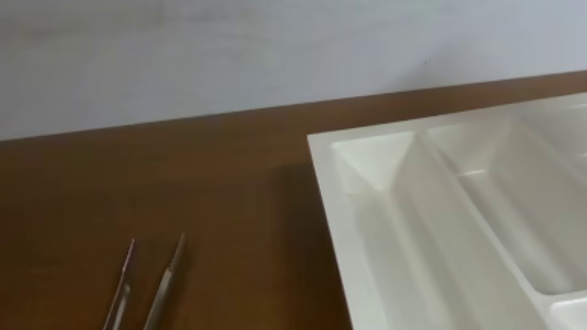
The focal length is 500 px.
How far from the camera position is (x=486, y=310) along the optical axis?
0.945 feet

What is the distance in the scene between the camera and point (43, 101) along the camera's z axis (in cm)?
60.8

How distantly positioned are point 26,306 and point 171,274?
105mm

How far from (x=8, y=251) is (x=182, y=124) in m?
0.243

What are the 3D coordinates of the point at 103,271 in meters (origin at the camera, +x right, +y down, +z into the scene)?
(-0.146, 0.082, 0.383)

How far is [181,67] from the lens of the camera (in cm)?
59.6

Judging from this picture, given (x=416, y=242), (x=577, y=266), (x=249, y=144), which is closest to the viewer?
(x=577, y=266)

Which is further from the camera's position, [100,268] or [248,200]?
[248,200]

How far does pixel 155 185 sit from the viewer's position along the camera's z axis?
488 mm

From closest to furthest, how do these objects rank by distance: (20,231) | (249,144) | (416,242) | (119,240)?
(416,242) < (119,240) < (20,231) < (249,144)

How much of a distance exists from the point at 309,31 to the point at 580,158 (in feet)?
1.037

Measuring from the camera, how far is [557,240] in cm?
34.3

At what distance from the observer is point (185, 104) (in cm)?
61.4

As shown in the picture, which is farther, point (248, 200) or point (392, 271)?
point (248, 200)

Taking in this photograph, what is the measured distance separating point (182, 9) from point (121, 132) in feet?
0.531

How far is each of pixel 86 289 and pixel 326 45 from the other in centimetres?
37.2

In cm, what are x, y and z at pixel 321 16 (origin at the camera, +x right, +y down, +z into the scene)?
(3.3, -16.8, 57.3)

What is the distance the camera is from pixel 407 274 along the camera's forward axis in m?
0.338

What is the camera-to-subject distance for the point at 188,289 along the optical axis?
353mm

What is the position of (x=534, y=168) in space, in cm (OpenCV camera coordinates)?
(18.9, 0.3, 38.2)

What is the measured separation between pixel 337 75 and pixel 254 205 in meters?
0.235

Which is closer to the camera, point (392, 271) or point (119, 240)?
point (392, 271)

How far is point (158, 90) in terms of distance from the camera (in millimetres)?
606
